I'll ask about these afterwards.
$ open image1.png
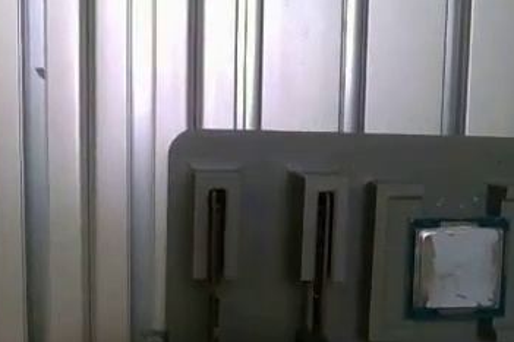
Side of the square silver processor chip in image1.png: right.
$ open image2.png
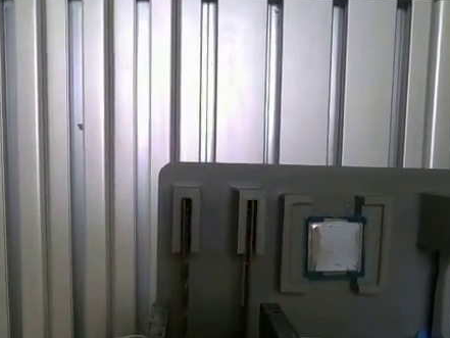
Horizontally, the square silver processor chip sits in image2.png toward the right.
